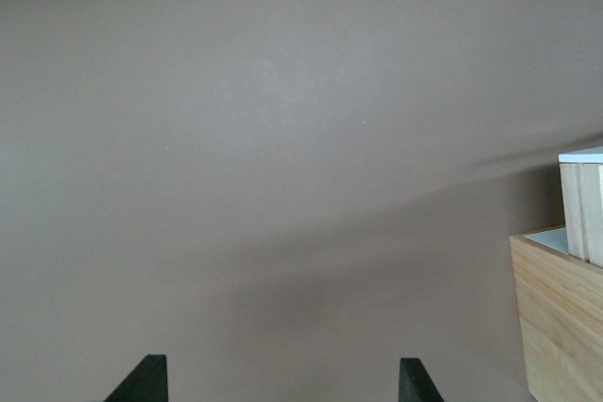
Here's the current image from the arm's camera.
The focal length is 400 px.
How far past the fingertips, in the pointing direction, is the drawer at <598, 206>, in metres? 0.242 m more.
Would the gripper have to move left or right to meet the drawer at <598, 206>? My answer: right.
